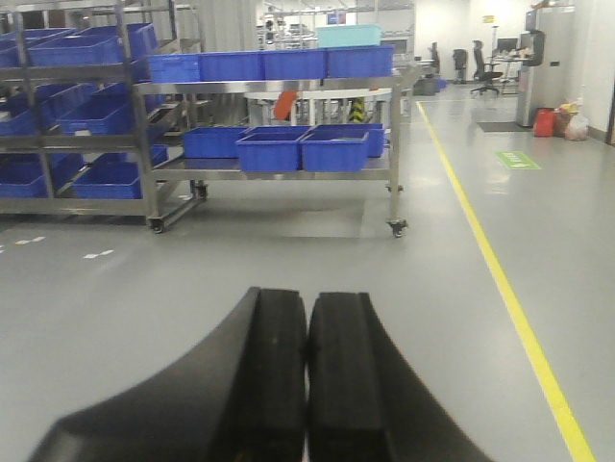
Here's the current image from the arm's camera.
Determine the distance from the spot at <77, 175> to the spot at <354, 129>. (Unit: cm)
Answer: The distance is about 178.9 centimeters.
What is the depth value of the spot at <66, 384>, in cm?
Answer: Roughly 156.4 centimeters from the viewpoint.
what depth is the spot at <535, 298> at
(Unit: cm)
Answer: I'd estimate 194.1 centimeters.
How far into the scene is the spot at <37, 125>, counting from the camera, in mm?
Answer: Roughly 2739 millimeters from the viewpoint.
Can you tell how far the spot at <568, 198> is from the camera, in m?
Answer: 2.982 meters from the camera.
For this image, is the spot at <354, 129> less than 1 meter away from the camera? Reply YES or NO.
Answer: NO
